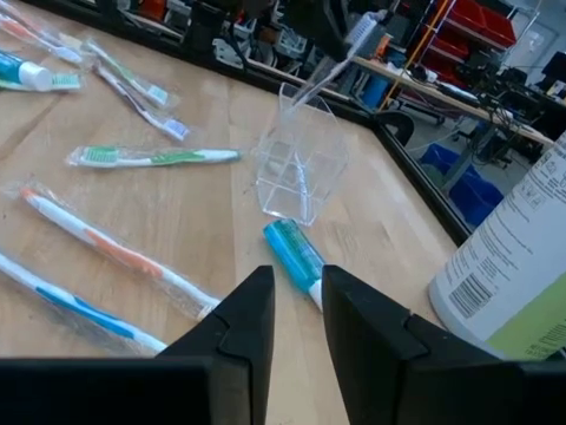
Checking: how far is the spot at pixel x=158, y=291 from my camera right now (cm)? 24.4
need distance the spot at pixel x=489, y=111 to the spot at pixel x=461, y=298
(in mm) 2645
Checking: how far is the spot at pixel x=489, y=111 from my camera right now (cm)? 256.7
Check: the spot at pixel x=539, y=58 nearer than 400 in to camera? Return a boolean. true
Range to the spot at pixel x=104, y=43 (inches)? 22.2
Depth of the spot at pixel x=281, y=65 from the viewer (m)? 2.271
